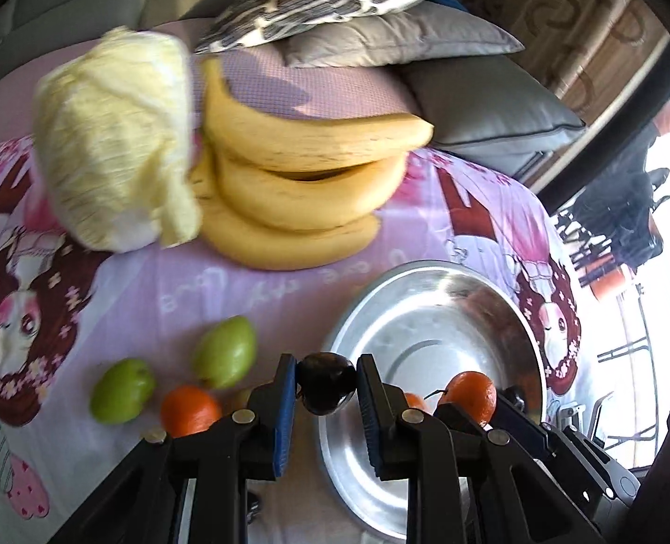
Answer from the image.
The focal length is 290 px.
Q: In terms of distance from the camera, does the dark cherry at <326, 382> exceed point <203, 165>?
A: No
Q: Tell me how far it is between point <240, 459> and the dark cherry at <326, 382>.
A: 5.0 cm
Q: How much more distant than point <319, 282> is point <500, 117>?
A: 11.7 cm
